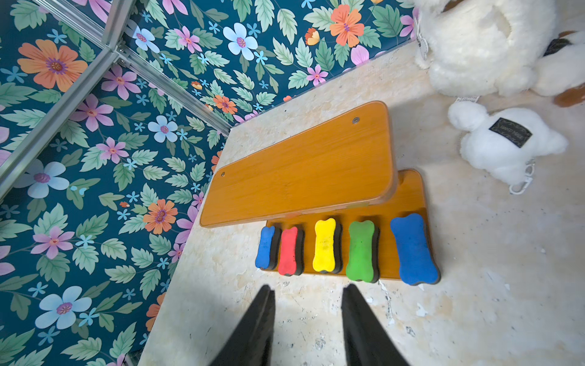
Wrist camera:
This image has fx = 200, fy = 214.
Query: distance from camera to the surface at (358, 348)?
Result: 6.2 centimetres
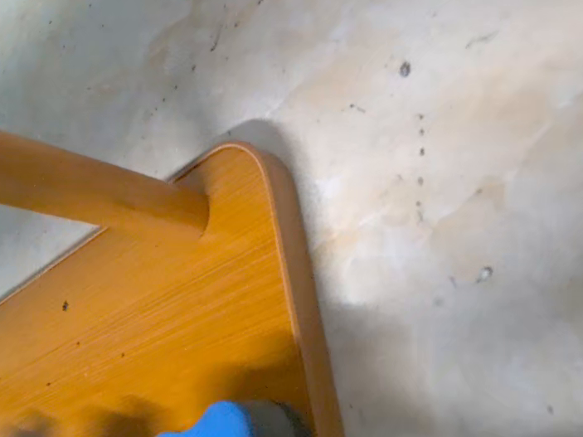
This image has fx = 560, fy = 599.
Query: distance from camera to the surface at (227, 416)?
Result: 11.5 centimetres
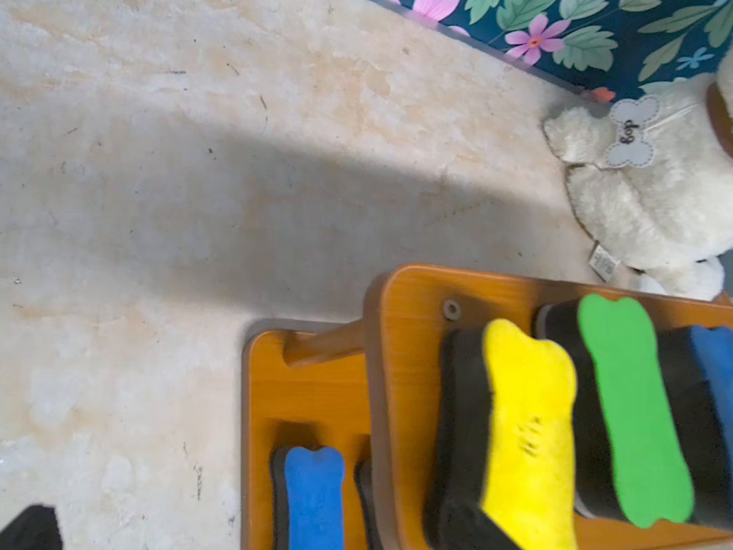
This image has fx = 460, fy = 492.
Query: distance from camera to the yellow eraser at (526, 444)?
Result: 15.2 centimetres
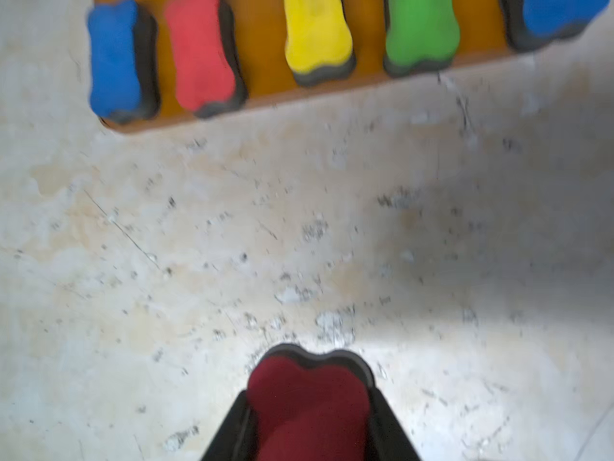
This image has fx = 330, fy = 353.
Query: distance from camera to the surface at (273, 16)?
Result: 20.3 centimetres
